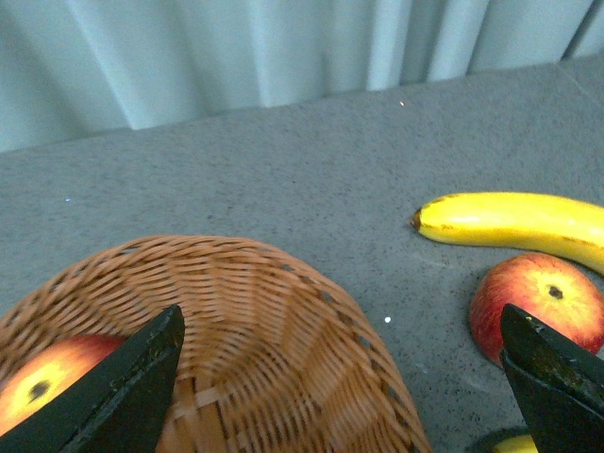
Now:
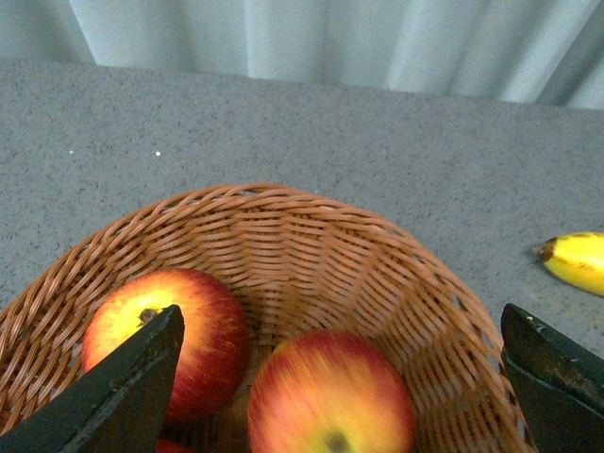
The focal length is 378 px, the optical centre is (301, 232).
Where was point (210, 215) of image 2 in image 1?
[100, 280]
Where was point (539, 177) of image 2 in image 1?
[409, 154]
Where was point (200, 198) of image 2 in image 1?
[86, 268]
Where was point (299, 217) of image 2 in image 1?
[181, 259]
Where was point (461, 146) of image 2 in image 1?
[338, 143]
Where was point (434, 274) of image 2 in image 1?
[301, 277]
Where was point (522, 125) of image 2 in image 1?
[389, 110]
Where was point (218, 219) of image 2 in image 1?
[108, 281]
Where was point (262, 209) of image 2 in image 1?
[146, 260]
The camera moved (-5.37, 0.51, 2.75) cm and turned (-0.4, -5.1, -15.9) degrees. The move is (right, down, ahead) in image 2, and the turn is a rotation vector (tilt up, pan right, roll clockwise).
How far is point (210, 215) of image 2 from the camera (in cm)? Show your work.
Match in image 1: (100, 280)
Lens distortion: small
With the camera's turn undone = (100, 280) rotated by (0.4, 5.1, 15.9) degrees = (136, 225)
Shift in x = 136 - 210 = -74 px
Pixels from centre = 136 - 301 = -165 px
Depth = (focal length * move right - pixels from centre * move ahead) / shift = (378 * (-5.37) - (-165) * 2.75) / (-74) = (-2029.86 - (-453.75)) / (-74) = -1576.11 / (-74) = 21.3 cm
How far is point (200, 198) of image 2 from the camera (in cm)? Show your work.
Match in image 1: (86, 268)
Lens distortion: small
With the camera's turn undone = (86, 268) rotated by (0.4, 5.1, 15.9) degrees = (127, 211)
Shift in x = 127 - 200 = -73 px
Pixels from centre = 127 - 301 = -174 px
Depth = (focal length * move right - pixels from centre * move ahead) / shift = (378 * (-5.37) - (-174) * 2.75) / (-73) = (-2029.86 - (-478.5)) / (-73) = -1551.36 / (-73) = 21.3 cm
